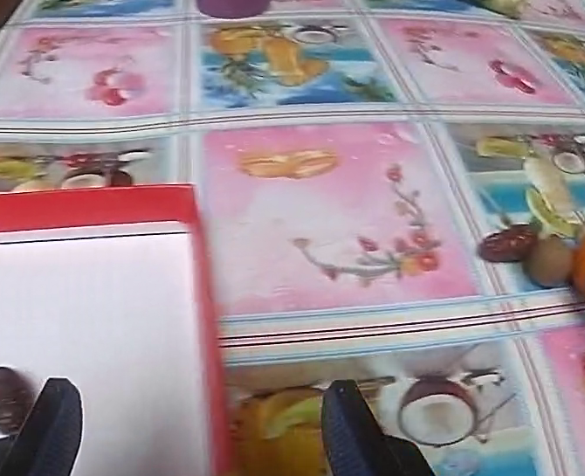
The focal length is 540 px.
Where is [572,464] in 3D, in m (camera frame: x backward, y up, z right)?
(-0.182, -0.087, 0.116)

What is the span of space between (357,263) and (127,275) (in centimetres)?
10.3

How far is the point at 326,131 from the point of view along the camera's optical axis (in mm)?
307

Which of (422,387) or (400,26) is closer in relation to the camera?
(422,387)

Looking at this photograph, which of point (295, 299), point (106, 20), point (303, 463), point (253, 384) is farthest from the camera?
point (106, 20)

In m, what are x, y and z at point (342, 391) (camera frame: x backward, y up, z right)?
(-0.112, -0.033, 0.011)

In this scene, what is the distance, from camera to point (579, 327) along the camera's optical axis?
22.6cm

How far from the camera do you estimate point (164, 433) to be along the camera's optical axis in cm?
17.8

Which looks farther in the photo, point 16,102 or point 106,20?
point 106,20

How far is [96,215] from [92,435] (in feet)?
0.321

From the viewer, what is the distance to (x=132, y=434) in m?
0.176

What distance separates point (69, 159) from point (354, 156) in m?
0.159

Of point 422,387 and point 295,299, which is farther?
point 295,299

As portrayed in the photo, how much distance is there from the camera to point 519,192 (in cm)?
28.4

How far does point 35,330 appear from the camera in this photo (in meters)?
0.197

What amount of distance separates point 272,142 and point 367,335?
0.424 feet

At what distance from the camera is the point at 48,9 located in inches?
15.84

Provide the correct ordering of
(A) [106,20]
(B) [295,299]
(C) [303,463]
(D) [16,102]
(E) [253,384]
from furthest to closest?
(A) [106,20] → (D) [16,102] → (B) [295,299] → (E) [253,384] → (C) [303,463]

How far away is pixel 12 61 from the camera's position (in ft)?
1.114

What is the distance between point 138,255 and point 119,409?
0.239ft

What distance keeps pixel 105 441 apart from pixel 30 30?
345 millimetres

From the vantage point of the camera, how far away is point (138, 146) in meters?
0.293

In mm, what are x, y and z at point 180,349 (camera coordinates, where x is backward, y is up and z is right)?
(-202, -43, -43)
